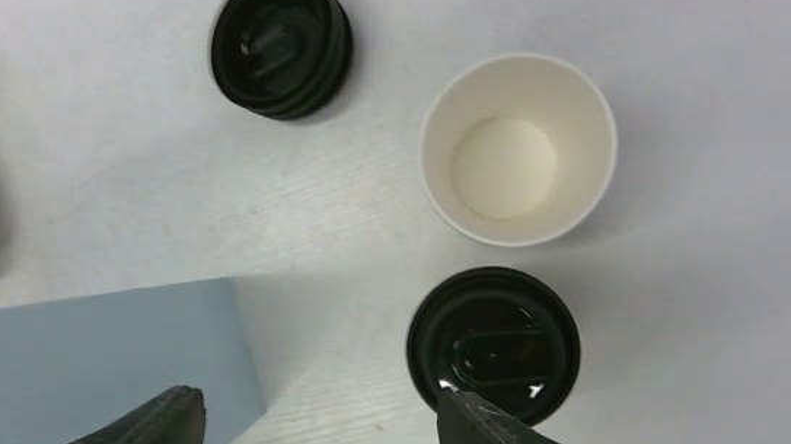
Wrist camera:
**Question:** Which side should I shove the unlidded cup @ x=517, y=149 from, left or right, so it slides out of the frame across the closer side edge? Return JSON.
**Answer:** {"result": "left"}

**Question:** If a horizontal line swept up the image from its bottom edge, which would it touch first, the loose black lid or the lidded kraft cup @ x=493, y=345? Return JSON.
**Answer:** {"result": "the lidded kraft cup"}

**Question:** If a divider is placed between the loose black lid and the lidded kraft cup @ x=493, y=345, on which side of it in the image does the loose black lid end up, right or left? Return JSON.
**Answer:** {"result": "left"}

**Question:** If the arm on the image's right takes whichever of the two is further right, which does it take, the loose black lid or the unlidded cup @ x=517, y=149? Return JSON.
**Answer:** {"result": "the unlidded cup"}

**Question:** To make more packing room between the gripper and the lidded kraft cup @ x=493, y=345, which direction should the lidded kraft cup @ x=493, y=345 be pushed, as seen from the camera, right or left? Return JSON.
**Answer:** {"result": "right"}

